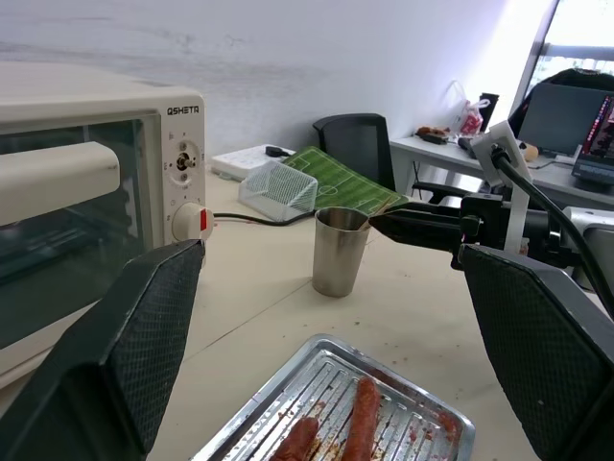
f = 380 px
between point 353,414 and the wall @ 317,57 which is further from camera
wall @ 317,57
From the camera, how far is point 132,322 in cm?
6.2
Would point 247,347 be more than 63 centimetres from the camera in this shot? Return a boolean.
false
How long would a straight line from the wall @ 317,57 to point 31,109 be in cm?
83.8
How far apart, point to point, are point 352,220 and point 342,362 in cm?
16.8
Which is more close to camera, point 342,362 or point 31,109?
point 31,109
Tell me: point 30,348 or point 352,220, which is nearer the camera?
point 30,348
